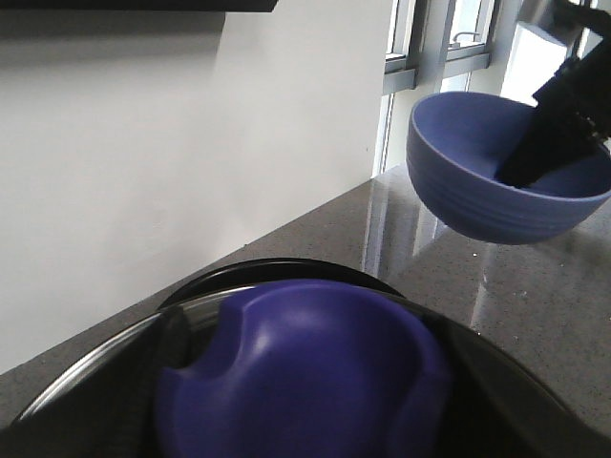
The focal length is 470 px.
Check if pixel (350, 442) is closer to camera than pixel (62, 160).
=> Yes
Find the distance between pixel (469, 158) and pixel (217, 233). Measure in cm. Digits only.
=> 31.6
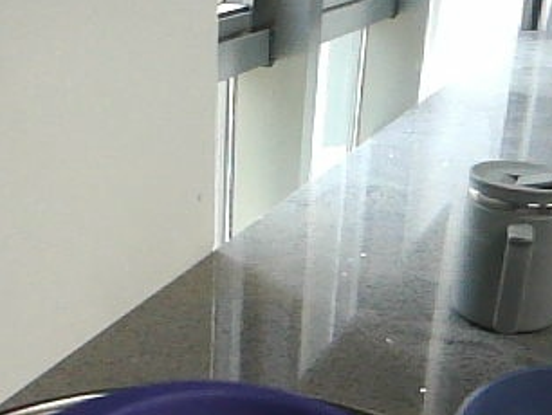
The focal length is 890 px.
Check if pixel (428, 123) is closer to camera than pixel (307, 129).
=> Yes
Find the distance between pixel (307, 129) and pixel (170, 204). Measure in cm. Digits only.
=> 98.1
